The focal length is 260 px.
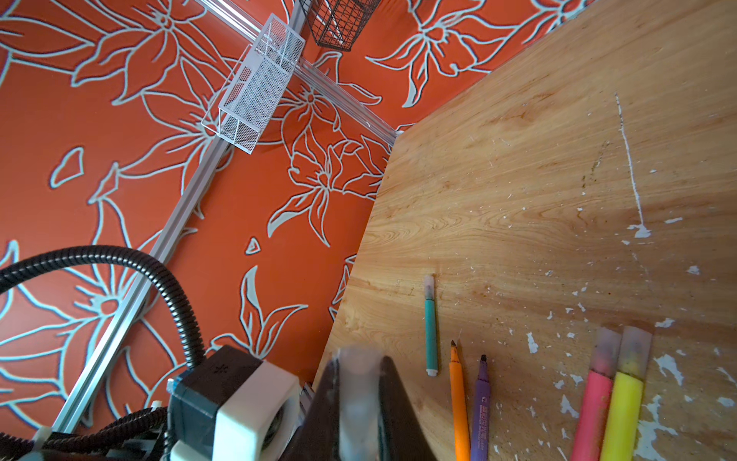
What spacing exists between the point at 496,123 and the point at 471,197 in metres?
0.141

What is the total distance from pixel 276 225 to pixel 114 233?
12.51 inches

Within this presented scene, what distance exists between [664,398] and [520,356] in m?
0.102

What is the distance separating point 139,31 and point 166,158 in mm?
275

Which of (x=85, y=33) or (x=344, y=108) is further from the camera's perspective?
(x=344, y=108)

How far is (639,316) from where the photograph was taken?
216 mm

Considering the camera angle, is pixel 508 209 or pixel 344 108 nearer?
pixel 508 209

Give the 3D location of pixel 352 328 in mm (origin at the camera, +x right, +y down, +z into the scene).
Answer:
(-16, 221, 580)

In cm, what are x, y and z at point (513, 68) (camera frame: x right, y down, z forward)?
(28.9, -27.3, 48.6)

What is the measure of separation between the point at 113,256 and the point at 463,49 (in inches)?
25.81

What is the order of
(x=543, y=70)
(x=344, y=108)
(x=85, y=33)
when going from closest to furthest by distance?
(x=543, y=70) < (x=85, y=33) < (x=344, y=108)

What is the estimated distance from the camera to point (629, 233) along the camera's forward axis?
0.797 feet

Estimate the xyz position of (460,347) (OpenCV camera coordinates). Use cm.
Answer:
(13.3, 15.4, 34.1)

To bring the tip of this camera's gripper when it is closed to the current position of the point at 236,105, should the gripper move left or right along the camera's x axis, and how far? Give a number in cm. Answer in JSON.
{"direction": "left", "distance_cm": 25.0}

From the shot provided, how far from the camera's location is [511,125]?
0.428m

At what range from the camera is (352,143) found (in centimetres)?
81.0

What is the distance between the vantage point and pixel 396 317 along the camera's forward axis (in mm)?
474

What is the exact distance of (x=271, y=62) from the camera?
0.610 meters

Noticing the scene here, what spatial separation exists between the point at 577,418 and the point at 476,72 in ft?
1.978

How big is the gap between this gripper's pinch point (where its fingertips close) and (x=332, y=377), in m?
0.017

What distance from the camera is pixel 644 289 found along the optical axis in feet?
0.722

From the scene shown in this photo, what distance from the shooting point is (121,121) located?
0.547m

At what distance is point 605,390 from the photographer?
20.8 cm

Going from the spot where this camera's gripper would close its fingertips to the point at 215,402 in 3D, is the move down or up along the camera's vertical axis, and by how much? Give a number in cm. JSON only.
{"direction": "down", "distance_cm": 1.9}

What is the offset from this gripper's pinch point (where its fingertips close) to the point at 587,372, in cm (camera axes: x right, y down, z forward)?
(20.3, 7.3, 13.4)

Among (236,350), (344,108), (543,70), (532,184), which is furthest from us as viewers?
(344,108)

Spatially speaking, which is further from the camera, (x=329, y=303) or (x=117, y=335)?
(x=329, y=303)
